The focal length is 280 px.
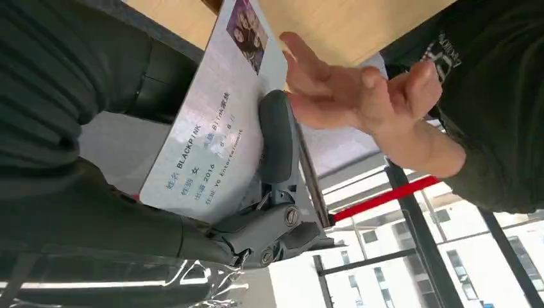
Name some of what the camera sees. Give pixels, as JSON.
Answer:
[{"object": "card", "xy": [219, 122]}]

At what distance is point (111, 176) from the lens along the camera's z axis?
2366 millimetres

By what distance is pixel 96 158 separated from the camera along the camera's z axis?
2.061m

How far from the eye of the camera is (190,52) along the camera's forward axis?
1.370 m
